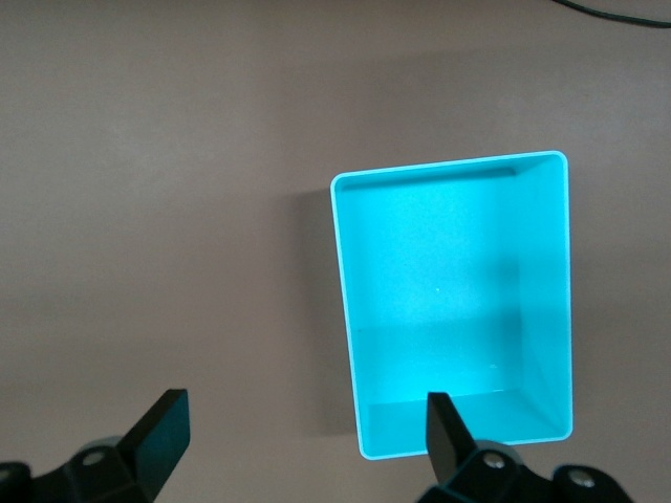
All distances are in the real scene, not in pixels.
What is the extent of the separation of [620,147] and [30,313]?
78.8 centimetres

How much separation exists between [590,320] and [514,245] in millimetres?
147

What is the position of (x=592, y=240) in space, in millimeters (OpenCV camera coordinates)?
(327, -16, 517)

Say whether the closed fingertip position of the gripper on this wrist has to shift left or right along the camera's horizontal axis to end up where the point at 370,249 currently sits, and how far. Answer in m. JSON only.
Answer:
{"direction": "right", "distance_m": 0.052}

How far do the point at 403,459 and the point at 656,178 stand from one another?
49.3cm

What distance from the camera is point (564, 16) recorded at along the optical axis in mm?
481

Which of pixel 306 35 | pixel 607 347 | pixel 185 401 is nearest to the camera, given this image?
pixel 185 401

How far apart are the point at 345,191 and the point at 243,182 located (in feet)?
0.419

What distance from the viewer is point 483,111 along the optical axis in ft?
1.627

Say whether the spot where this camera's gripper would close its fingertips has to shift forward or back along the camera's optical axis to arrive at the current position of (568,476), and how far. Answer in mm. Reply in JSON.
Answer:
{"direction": "back", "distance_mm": 67}

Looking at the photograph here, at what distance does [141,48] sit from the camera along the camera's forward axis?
487mm

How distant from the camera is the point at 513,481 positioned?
0.097 m

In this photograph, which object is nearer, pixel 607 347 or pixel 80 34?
pixel 80 34

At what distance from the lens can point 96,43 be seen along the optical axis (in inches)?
19.12

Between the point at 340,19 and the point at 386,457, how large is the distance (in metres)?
0.506

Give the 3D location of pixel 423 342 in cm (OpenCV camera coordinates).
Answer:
(11.1, 11.7, 53.2)

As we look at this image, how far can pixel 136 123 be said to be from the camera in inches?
19.62

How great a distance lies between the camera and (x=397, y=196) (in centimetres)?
50.7

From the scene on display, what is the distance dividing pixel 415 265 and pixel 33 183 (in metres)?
0.496

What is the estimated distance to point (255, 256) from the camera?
0.520 m

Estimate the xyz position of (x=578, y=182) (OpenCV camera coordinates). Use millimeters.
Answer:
(302, -89, 507)

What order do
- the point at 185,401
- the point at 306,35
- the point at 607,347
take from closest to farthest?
the point at 185,401 → the point at 306,35 → the point at 607,347

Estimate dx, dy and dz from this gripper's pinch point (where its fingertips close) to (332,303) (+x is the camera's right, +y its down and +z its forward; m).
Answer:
(0.004, 0.005, 0.364)

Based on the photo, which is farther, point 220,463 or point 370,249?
point 220,463

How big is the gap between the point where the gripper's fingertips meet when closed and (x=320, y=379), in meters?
0.394

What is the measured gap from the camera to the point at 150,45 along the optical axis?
48.6 cm
